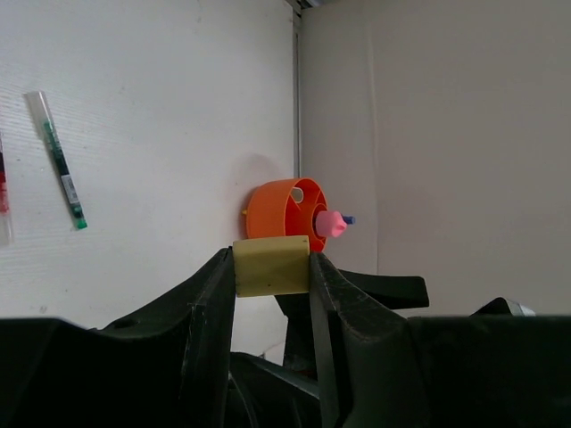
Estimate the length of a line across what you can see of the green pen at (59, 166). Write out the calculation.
Actual span ≈ 14.2 cm
Edge pixels: (33, 92), (82, 228)
Apparent span = √((82 − 33)² + (228 − 92)²) = 145 px
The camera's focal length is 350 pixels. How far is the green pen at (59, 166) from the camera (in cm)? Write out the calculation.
Depth = focal length × actual span ÷ apparent span = 350 × 14.2 ÷ 145 = 34.3 cm
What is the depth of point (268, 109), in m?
0.661
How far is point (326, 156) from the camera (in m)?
0.790
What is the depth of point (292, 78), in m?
0.728
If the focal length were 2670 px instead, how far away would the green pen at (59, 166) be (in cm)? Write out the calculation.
Depth = focal length × actual span ÷ apparent span = 2670 × 14.2 ÷ 145 = 261.5 cm
